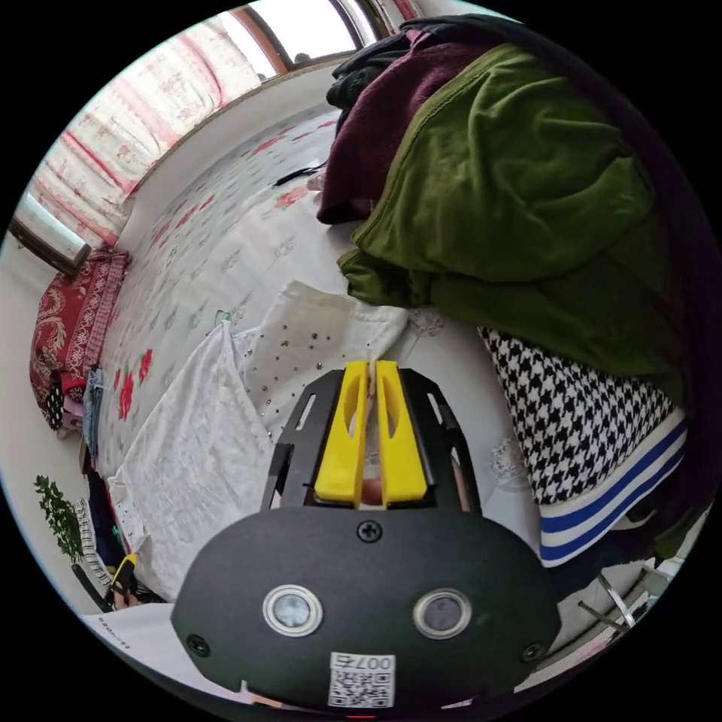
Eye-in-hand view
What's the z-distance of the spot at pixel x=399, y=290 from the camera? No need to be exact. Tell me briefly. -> Looks like 0.22 metres.
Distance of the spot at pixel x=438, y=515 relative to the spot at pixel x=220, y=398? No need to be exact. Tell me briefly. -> Roughly 0.31 metres in a straight line.
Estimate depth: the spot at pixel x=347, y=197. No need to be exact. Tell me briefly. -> Around 0.22 metres.
